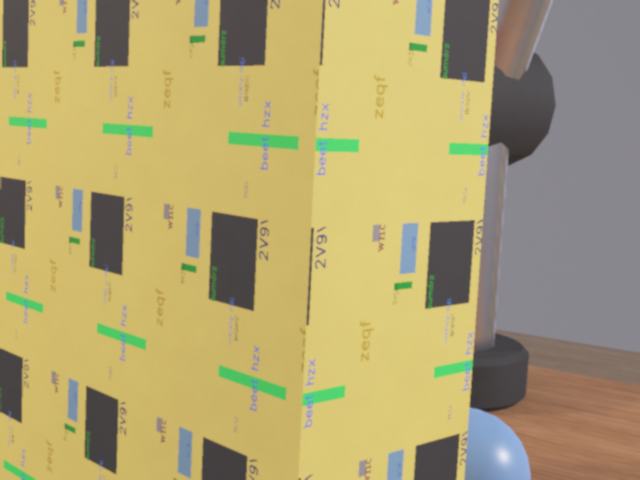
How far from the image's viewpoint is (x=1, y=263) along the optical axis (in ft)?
0.974

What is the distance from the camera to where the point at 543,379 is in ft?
2.373

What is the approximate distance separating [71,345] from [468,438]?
200 millimetres

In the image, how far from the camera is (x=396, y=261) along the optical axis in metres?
0.216

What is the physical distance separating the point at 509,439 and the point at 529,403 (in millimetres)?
246

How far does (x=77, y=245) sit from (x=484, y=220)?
40.8cm

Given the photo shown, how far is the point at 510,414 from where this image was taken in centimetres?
62.9

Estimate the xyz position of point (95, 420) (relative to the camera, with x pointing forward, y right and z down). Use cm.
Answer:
(26.1, -5.9, 4.7)

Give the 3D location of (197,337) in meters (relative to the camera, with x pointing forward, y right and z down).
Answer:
(0.227, -0.028, 0.022)

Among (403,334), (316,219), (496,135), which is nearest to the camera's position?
(316,219)

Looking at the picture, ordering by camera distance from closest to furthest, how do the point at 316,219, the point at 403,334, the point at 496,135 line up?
the point at 316,219, the point at 403,334, the point at 496,135

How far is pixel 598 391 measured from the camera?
69.8cm

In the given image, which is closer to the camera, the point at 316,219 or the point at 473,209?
the point at 316,219

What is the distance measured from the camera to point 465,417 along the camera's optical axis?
9.46 inches

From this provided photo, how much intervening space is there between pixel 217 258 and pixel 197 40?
49 millimetres

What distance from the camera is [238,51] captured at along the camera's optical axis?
21.2cm

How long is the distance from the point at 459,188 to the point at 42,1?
0.128m

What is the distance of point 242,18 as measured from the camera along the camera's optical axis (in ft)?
0.690

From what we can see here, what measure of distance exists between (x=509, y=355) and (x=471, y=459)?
0.238 metres

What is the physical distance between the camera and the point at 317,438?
0.206m

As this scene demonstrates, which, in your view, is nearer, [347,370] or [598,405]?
[347,370]

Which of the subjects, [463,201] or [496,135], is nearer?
[463,201]

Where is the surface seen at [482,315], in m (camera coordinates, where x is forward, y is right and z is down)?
(0.645, 0.105, 0.049)
